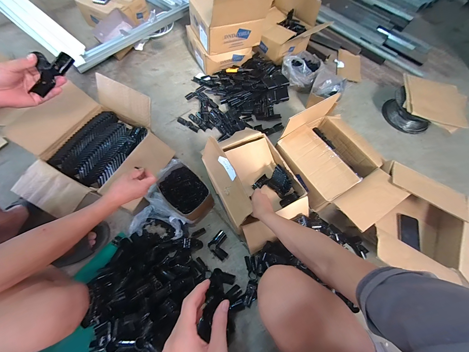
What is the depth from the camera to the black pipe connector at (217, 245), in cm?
76.1
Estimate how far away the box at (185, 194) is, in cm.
81.5
